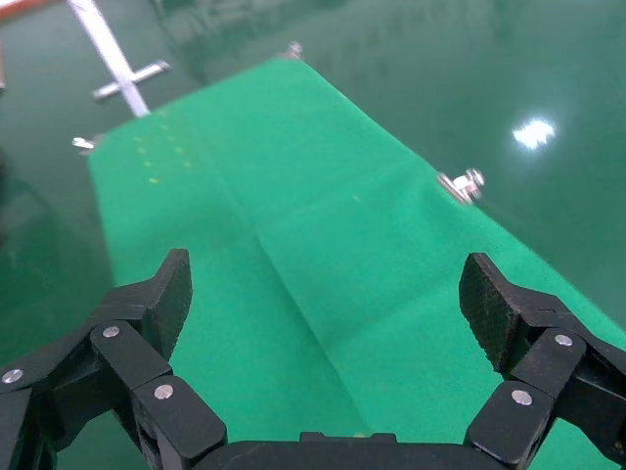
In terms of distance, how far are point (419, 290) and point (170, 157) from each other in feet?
2.207

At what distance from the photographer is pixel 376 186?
2.547 ft

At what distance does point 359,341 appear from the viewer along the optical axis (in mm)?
609

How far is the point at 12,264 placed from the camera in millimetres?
1791

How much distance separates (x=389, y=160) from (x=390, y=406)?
0.446m

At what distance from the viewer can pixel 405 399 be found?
1.789 feet

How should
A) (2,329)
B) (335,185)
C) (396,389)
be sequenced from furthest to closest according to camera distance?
(2,329), (335,185), (396,389)

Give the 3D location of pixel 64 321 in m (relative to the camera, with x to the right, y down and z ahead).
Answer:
(-0.912, 0.317, 1.527)

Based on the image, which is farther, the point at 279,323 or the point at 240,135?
the point at 240,135

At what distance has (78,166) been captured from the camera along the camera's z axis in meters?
2.125

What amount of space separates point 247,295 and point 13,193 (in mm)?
2042

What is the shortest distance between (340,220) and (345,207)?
3.1cm

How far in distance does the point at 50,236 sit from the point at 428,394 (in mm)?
1856

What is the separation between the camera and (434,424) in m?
0.519

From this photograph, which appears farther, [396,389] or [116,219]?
[116,219]

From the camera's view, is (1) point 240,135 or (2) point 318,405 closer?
(2) point 318,405

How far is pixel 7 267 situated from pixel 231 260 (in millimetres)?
1558

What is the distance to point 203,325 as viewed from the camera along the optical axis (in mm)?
696

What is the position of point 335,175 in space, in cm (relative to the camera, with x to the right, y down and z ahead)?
(4.3, -11.3, 82.0)

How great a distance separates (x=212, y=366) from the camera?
648 millimetres

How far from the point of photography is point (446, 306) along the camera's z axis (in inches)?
23.84

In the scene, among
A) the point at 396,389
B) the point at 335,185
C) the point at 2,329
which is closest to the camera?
the point at 396,389

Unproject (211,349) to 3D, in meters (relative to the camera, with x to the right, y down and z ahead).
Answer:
(-0.160, 0.180, 0.668)
